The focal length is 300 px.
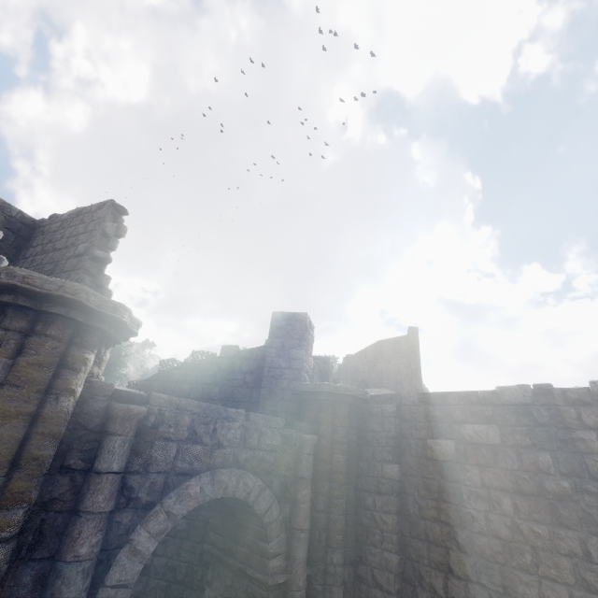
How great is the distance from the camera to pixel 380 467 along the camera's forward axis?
769 centimetres

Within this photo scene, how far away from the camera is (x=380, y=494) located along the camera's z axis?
742 centimetres

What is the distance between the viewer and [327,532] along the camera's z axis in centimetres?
719

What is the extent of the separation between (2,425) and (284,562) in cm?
598

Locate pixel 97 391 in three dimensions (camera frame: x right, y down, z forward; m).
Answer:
(-3.17, 1.46, 4.71)

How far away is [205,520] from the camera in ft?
28.2

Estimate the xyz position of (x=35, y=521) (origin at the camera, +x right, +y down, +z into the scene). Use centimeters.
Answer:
(-341, 289, 388)

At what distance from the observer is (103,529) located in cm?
424

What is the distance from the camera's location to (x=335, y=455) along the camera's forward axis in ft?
25.8

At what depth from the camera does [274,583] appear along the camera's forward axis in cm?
594

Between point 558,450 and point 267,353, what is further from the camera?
point 267,353

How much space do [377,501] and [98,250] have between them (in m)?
9.45

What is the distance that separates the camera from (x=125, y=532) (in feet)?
14.8

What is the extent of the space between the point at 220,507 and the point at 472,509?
221 inches

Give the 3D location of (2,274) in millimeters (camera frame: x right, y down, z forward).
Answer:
(-3849, -321, 3879)

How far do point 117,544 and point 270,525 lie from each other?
3.02 metres

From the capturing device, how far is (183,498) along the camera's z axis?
5168mm

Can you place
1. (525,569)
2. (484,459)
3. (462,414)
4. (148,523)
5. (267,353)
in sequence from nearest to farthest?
(148,523), (525,569), (484,459), (462,414), (267,353)

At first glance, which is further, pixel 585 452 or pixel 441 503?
pixel 441 503

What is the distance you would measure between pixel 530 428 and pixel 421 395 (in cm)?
236

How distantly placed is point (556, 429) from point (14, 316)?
9279 mm

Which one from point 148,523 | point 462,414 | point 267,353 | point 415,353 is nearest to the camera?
point 148,523

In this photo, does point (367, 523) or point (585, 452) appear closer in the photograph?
point (585, 452)
